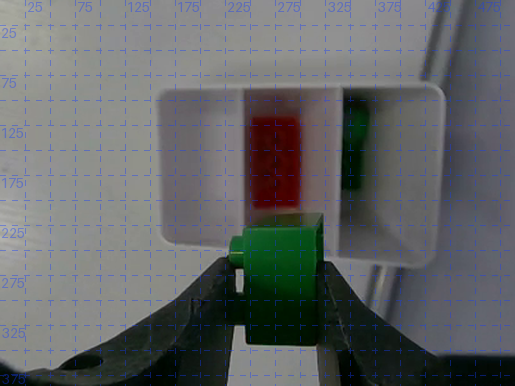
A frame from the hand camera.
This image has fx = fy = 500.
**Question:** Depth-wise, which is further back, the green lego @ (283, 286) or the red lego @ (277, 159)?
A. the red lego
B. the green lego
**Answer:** A

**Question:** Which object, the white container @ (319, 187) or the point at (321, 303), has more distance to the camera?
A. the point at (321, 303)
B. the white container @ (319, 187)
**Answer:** B

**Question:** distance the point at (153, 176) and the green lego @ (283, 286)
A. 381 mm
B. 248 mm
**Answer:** B

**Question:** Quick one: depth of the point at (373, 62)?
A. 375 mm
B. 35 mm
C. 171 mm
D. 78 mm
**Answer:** A

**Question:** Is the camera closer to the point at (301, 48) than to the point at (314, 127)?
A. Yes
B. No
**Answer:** B

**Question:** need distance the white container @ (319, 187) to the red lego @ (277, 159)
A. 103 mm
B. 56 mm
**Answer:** B

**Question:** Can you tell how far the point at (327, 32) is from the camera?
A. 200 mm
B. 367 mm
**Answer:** B

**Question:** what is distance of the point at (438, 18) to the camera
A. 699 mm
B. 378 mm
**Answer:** B

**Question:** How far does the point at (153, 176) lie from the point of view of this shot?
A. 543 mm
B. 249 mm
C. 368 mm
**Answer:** C

